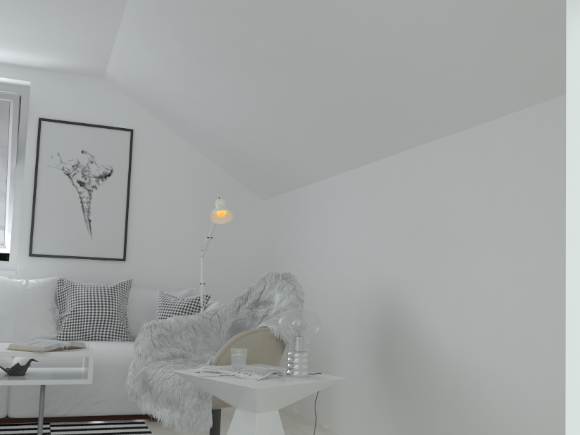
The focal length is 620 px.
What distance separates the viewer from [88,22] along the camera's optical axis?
3.92 m

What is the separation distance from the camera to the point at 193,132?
194 inches

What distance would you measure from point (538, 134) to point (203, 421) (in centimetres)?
185

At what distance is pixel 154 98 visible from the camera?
474 cm

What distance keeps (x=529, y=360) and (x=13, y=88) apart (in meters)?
4.26

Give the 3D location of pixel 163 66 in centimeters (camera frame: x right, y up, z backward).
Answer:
(-83, 100, -412)

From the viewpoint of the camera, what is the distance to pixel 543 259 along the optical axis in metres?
2.37

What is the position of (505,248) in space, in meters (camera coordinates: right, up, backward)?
(0.87, -0.13, -2.56)

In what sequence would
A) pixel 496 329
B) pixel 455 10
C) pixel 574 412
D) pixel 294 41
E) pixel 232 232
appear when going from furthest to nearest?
pixel 232 232, pixel 294 41, pixel 496 329, pixel 455 10, pixel 574 412

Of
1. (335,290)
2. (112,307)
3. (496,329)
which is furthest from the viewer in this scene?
(112,307)

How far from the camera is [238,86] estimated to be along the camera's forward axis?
3.76 m

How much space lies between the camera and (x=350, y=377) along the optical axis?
145 inches

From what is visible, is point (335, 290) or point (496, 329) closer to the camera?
point (496, 329)

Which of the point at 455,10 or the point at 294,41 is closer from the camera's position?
the point at 455,10

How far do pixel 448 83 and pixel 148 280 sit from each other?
3.13m

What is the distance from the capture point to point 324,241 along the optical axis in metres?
4.18

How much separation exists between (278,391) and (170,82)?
265 centimetres

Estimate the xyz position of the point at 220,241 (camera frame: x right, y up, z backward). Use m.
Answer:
(-0.58, -0.20, -5.24)

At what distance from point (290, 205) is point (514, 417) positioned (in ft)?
8.83

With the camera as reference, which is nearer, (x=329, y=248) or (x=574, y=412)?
(x=574, y=412)

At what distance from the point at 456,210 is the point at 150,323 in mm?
1653

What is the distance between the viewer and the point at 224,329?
3.46 meters

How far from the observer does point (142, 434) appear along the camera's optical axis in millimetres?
3530
